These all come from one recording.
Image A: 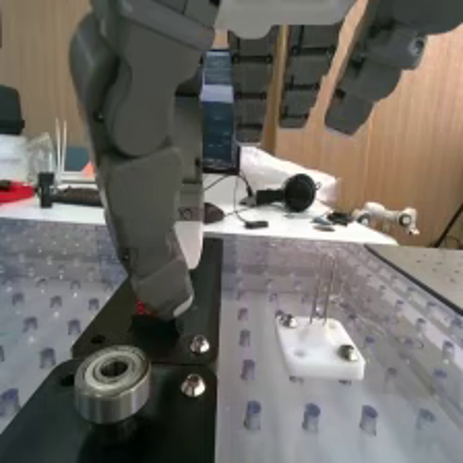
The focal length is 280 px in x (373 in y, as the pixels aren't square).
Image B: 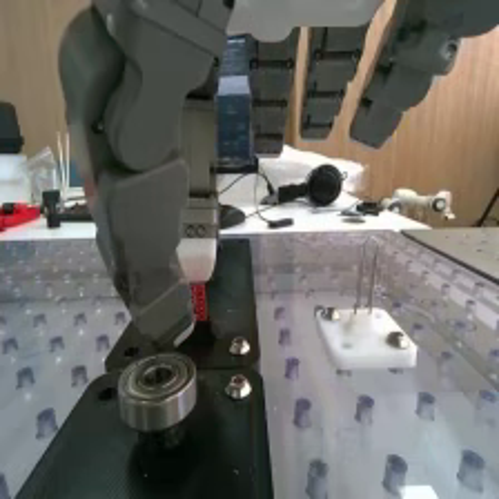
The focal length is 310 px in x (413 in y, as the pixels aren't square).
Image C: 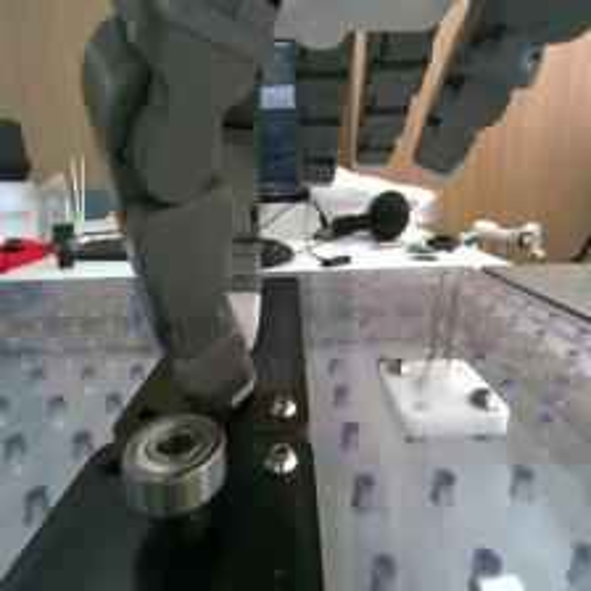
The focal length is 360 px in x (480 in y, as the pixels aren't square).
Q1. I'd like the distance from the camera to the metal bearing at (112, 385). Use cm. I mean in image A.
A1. 8.9

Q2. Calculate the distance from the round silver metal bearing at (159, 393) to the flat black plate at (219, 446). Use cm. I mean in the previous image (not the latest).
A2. 2.2

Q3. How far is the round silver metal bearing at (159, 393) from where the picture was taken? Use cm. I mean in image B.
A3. 9.0

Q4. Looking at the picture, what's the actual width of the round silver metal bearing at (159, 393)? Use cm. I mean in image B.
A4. 2.3

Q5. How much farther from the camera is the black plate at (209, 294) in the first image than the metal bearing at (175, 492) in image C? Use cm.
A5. 11.1

